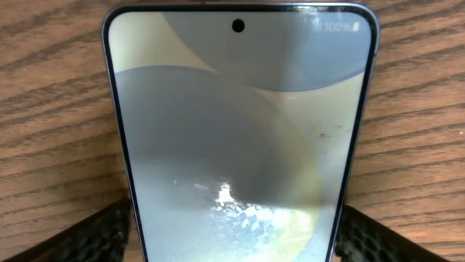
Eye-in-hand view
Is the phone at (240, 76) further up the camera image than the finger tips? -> yes
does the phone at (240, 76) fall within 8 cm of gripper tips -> yes
